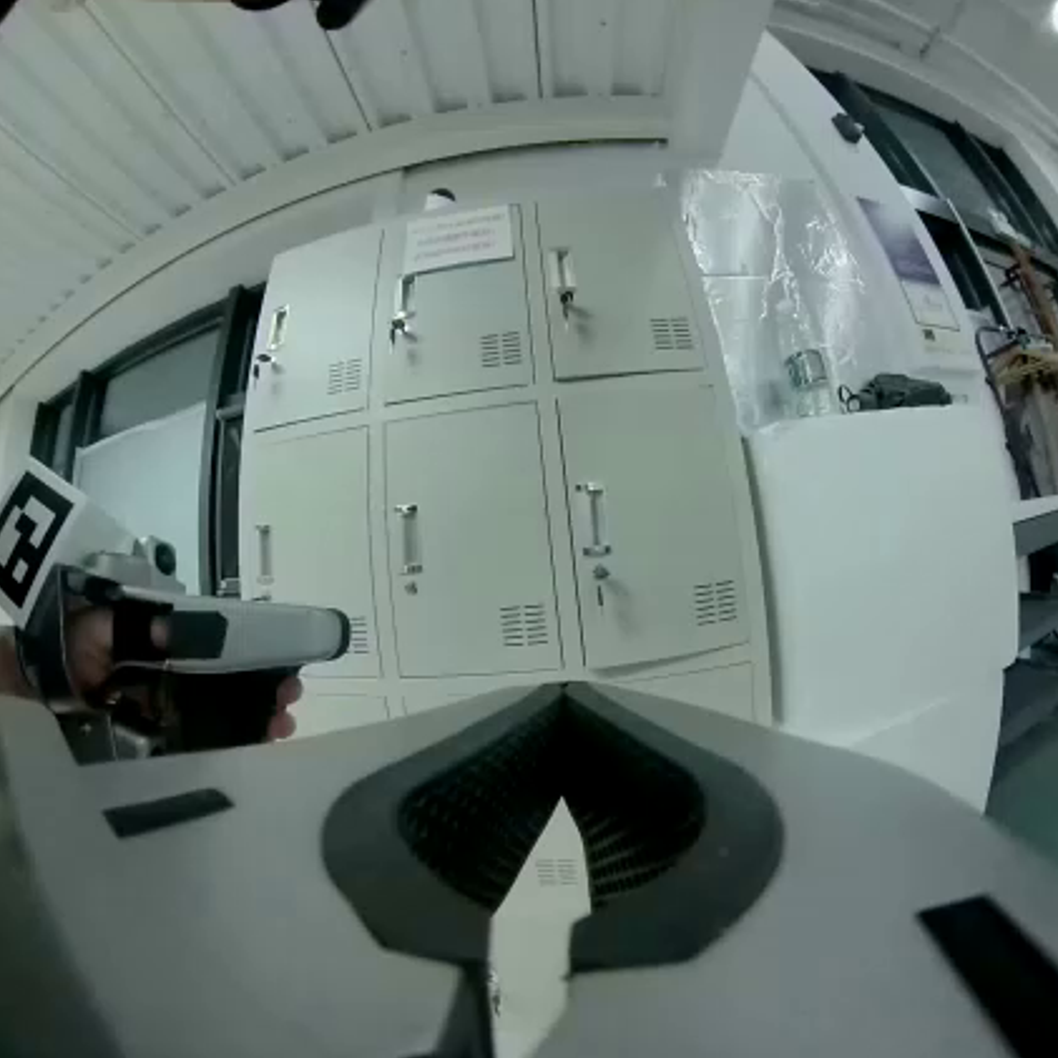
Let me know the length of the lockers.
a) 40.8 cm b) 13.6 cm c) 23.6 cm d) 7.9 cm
a

